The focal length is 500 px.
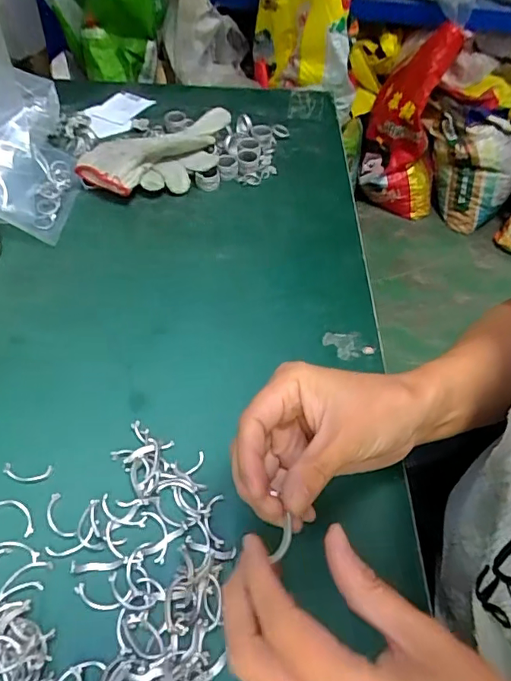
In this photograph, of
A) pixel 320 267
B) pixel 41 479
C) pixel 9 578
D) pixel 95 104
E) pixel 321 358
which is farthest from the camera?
pixel 95 104

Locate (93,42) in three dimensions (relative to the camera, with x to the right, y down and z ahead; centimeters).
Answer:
(-49.9, -91.5, 154.2)

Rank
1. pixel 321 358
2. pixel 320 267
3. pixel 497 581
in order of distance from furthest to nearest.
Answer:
pixel 320 267, pixel 321 358, pixel 497 581

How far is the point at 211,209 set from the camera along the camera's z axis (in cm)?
56.4

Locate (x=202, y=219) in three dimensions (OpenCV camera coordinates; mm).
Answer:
(-58, -134, 554)

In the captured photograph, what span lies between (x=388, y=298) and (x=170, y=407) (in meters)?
1.184

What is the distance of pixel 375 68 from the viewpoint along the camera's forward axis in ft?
5.065

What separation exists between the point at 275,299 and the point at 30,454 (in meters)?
0.253

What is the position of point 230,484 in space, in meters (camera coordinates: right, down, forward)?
(-0.018, 0.104, 0.361)

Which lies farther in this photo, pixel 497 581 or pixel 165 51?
pixel 165 51

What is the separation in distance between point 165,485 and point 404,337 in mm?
1129

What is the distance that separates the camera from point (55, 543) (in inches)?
13.04

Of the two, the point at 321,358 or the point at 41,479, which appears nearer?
the point at 41,479

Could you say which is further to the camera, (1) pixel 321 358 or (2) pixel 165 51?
(2) pixel 165 51

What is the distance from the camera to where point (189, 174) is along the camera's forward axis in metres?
0.585

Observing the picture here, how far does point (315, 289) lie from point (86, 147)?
337 mm

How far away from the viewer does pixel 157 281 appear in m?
0.491

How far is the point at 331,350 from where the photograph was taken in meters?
0.445

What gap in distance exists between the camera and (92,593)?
0.314 m

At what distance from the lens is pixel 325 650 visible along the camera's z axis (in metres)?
0.176

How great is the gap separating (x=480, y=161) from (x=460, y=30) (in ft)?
1.275

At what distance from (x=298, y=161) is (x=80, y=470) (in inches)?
17.60

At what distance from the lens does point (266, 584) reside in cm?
19.7
